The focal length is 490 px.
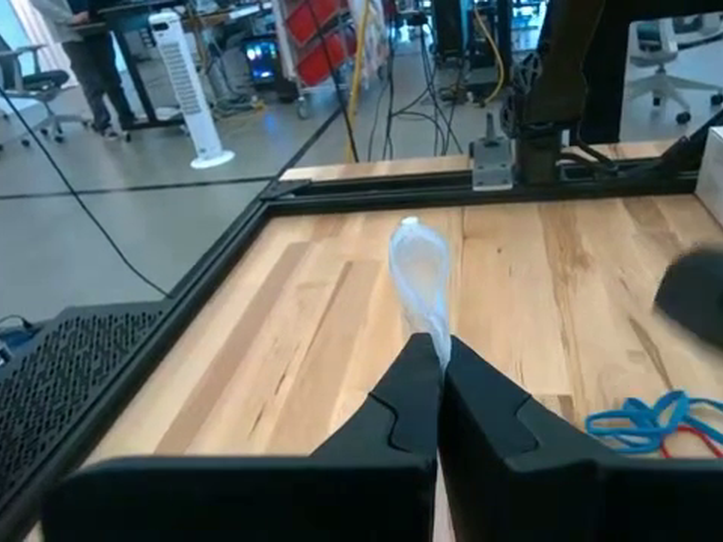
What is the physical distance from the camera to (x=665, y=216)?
52.2cm

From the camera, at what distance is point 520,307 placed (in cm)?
43.7

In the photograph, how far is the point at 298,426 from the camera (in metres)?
0.369

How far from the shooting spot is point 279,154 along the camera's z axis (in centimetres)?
353.0

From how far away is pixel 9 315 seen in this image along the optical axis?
7.159ft

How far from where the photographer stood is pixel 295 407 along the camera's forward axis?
0.386 meters

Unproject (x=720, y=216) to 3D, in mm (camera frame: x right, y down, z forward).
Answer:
(375, -58, 483)

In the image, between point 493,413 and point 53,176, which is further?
point 53,176

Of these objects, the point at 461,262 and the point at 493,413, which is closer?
the point at 493,413

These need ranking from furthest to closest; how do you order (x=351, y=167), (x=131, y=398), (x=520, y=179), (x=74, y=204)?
(x=74, y=204) > (x=351, y=167) > (x=520, y=179) > (x=131, y=398)

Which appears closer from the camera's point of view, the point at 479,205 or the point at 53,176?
the point at 479,205

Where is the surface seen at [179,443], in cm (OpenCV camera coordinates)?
(-13.7, 13.1, 37.7)

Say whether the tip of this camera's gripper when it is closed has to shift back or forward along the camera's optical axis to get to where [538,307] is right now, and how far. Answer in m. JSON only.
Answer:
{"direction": "forward", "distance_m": 0.323}

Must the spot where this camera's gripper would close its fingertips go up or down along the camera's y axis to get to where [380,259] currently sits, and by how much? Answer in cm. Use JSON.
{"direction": "up", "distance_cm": 3.3}

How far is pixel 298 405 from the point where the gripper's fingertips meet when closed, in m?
0.299

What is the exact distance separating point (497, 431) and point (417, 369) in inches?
0.90

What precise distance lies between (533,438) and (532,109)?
55.7cm

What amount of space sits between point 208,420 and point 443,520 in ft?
0.664

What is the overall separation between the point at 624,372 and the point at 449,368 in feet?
1.073

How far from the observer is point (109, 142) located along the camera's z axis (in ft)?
15.193

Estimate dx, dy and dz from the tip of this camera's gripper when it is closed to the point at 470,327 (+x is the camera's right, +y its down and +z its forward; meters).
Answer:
(0.080, 0.030, 0.319)

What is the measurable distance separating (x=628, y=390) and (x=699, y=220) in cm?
27.5

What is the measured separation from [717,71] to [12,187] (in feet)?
17.129

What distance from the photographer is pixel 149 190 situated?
3314 millimetres

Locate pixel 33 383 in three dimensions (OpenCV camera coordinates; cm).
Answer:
(-47.0, 16.2, 72.5)

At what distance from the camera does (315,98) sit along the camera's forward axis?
4.036 meters

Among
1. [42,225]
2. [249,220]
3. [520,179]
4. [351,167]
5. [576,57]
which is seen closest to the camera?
[576,57]
